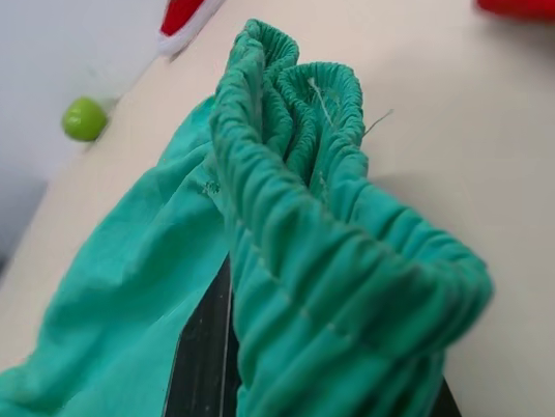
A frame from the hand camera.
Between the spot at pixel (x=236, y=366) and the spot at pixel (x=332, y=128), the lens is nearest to the spot at pixel (x=236, y=366).
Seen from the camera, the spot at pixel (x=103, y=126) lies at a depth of 66.0 centimetres.
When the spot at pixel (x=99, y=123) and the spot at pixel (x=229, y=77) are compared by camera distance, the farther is the spot at pixel (x=99, y=123).
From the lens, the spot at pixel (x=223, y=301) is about 7.0 centimetres away.
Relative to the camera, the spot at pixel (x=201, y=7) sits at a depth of 47.8 centimetres.
